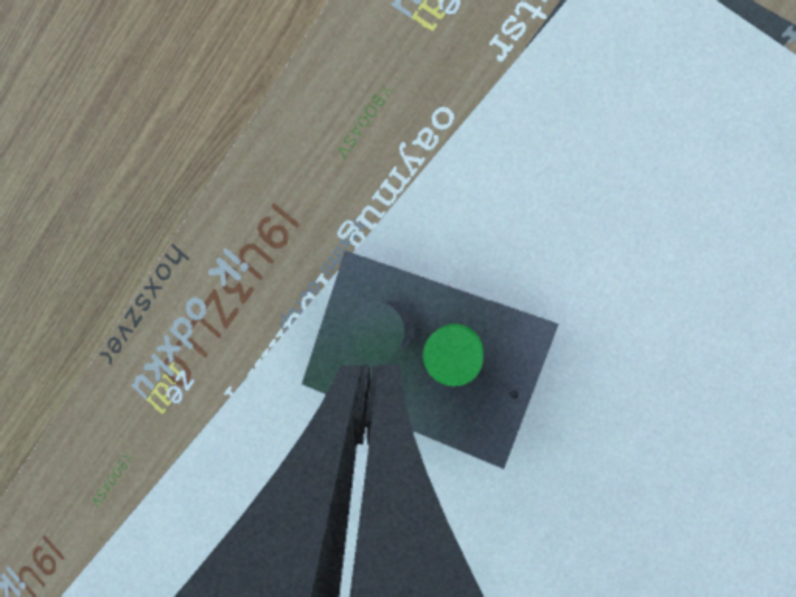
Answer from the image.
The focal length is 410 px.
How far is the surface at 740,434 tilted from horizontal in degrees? 0
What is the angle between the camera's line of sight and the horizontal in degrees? 78
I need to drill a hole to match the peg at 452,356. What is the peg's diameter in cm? 2.7
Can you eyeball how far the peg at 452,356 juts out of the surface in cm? 1.6
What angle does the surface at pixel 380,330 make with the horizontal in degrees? 0
